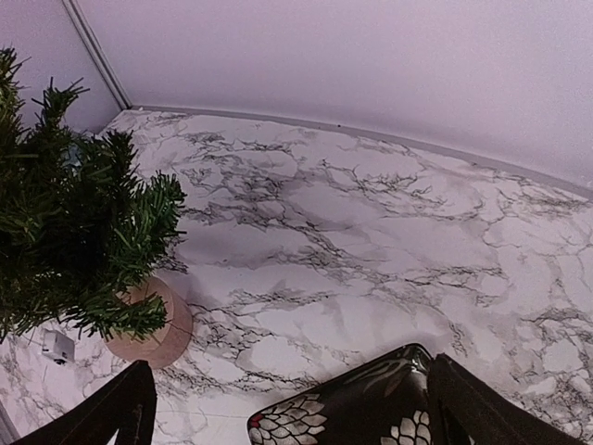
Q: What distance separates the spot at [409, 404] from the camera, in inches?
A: 10.1 in.
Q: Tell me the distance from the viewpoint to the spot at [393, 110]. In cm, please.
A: 48.1 cm.
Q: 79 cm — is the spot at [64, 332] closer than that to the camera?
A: Yes.
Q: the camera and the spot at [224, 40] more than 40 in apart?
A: No.
